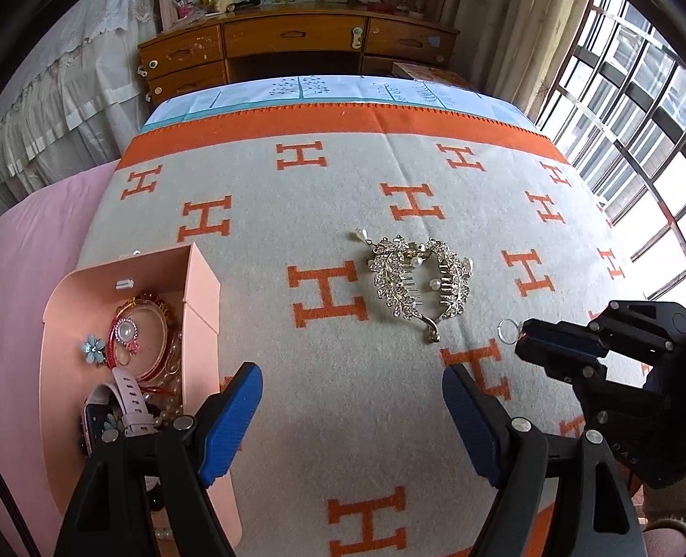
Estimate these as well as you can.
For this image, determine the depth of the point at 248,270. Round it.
about 0.18 m
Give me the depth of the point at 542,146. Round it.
about 0.33 m
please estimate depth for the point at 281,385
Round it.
about 0.15 m
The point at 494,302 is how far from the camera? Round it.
about 0.19 m
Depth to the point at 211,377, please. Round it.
about 0.14 m
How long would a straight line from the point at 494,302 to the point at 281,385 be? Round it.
about 0.16 m
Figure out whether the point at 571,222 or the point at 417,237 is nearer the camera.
the point at 417,237
